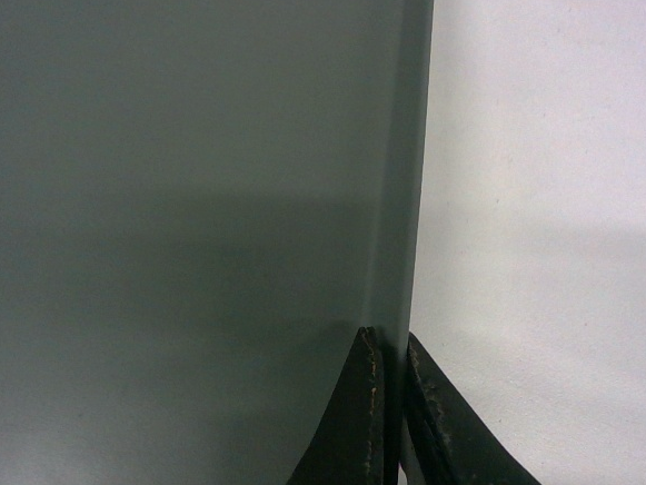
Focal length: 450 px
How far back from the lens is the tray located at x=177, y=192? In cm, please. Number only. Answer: 12.2
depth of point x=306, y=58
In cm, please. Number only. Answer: 13.5
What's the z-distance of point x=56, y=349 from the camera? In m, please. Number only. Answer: 0.108
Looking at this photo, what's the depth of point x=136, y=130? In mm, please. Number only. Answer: 129
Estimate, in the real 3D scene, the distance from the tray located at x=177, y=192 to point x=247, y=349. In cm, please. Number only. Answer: 4.7
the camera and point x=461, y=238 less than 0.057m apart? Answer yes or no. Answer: no
